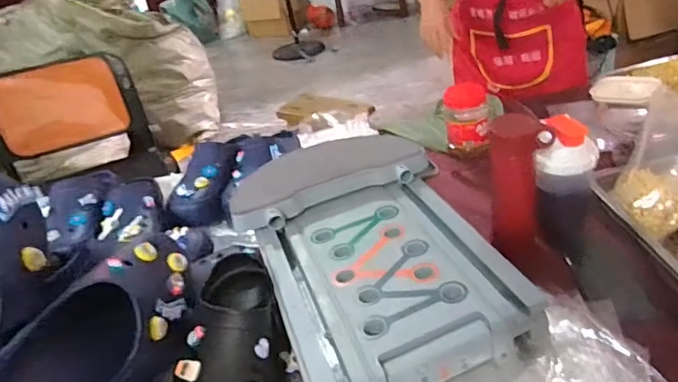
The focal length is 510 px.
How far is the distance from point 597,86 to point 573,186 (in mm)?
263

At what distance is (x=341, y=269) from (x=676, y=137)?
52.9 centimetres

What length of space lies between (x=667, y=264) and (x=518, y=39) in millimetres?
851

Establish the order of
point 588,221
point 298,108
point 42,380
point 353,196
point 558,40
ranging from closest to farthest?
point 42,380
point 588,221
point 353,196
point 558,40
point 298,108

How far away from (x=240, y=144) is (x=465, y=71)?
71.7cm

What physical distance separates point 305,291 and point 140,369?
0.697 ft

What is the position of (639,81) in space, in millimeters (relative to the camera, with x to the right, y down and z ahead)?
(580, -212, 906)

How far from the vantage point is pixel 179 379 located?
60.7 centimetres

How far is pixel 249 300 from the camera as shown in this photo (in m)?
0.702

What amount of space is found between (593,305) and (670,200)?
0.716ft

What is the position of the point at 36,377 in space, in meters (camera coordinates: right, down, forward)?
(-0.289, 0.179, 0.541)

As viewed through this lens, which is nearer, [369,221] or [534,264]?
[534,264]

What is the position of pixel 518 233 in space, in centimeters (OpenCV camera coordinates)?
(27.6, 6.6, 75.2)

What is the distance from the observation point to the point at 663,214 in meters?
0.720

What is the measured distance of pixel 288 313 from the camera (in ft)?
2.230

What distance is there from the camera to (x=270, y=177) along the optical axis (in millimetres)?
861

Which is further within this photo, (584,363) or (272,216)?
(272,216)

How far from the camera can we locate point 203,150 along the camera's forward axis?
1.094 meters

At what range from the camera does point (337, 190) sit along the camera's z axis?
883mm

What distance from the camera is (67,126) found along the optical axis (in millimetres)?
2654

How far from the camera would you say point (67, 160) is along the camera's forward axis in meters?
2.679

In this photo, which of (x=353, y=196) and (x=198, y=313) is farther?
(x=353, y=196)

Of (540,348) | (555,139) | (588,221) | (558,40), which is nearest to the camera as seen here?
(540,348)
